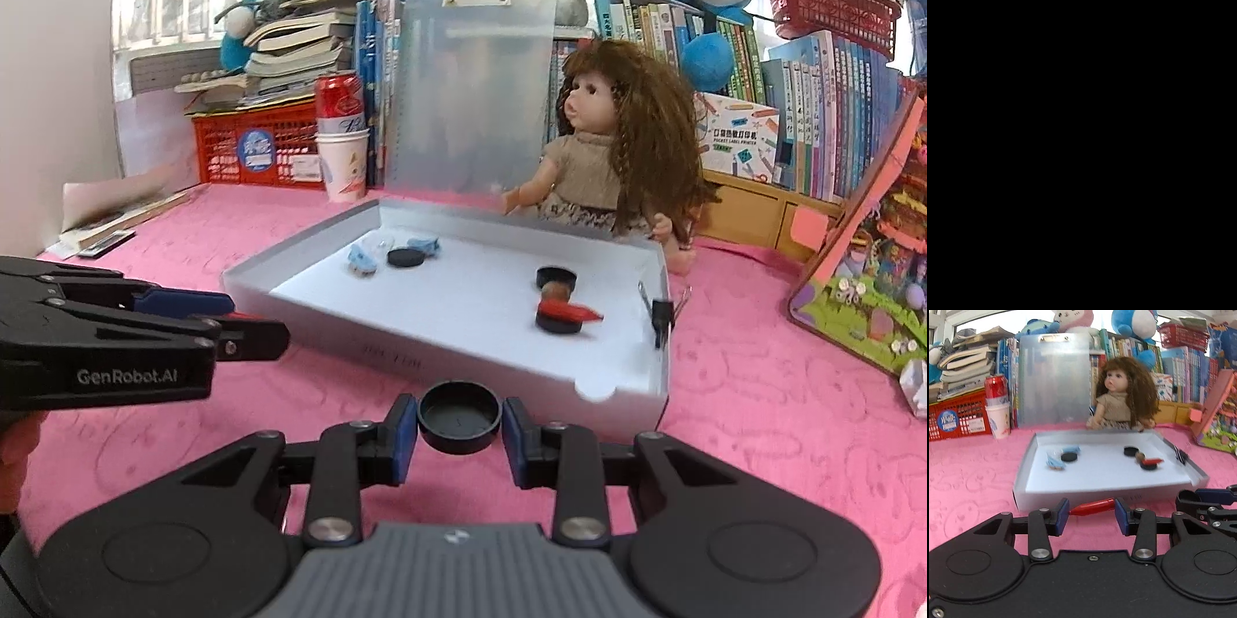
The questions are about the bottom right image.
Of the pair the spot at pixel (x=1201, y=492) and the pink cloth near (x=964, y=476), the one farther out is the pink cloth near (x=964, y=476).
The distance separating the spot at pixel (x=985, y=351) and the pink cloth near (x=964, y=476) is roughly 36.9 centimeters.
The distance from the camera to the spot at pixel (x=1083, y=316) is 46.3 centimeters.
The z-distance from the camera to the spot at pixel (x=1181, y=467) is 31.6 centimeters.
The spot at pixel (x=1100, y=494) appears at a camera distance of 21.6 centimeters.
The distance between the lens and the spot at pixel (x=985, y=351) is 38.6 centimeters.
